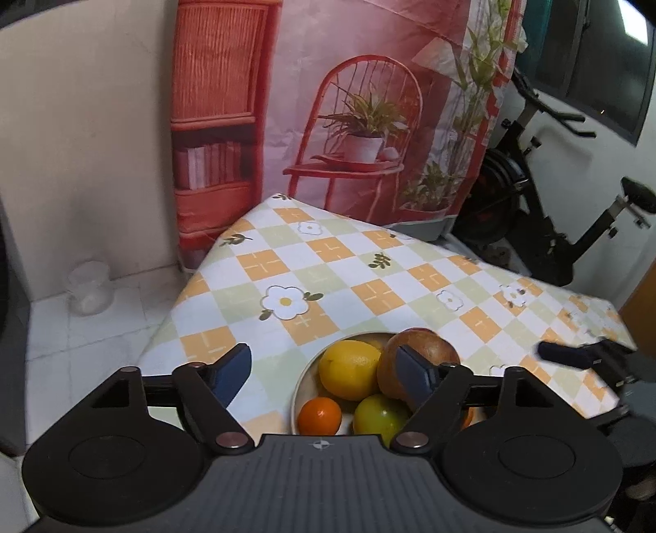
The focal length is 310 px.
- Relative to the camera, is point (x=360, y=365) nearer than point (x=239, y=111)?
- Yes.
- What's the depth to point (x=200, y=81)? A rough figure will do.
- 482mm.
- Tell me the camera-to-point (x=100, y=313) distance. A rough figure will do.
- 832mm.
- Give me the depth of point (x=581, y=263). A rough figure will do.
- 1146mm.
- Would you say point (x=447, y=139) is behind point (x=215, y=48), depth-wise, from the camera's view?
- Yes.
